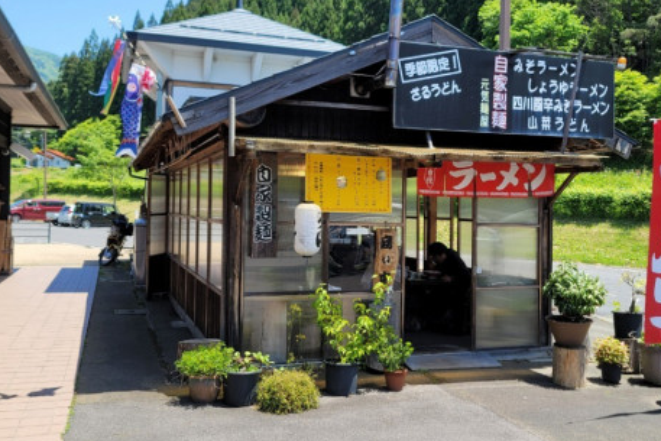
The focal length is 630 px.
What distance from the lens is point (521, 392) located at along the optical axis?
8.14 metres

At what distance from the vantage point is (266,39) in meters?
21.3

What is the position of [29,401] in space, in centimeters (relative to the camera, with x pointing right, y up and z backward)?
(-349, -210, -750)

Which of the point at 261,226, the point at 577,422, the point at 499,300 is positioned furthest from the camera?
the point at 499,300

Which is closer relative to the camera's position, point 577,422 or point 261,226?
point 577,422

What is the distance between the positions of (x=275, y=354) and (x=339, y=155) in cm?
285

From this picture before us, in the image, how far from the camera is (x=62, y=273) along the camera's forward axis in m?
19.2

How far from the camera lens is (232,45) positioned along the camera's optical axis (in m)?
20.2

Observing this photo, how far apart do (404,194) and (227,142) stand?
2763mm

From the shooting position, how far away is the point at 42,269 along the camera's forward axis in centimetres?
2022

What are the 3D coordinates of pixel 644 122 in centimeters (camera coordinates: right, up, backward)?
(1934, 606, -3774)

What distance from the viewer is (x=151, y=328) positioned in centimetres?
1177

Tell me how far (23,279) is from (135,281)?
10.5 ft

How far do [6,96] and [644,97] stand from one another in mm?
36021

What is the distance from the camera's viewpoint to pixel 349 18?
62.8 m

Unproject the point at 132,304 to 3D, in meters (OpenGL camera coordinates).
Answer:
(-4.45, -1.88, -14.35)

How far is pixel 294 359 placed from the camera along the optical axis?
8.66 m

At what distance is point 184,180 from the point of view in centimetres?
1286

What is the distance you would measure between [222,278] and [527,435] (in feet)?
14.7

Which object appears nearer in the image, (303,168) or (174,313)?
(303,168)

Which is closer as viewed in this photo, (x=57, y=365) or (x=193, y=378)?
(x=193, y=378)

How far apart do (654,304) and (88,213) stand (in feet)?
131

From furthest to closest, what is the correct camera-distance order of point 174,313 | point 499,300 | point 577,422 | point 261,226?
1. point 174,313
2. point 499,300
3. point 261,226
4. point 577,422
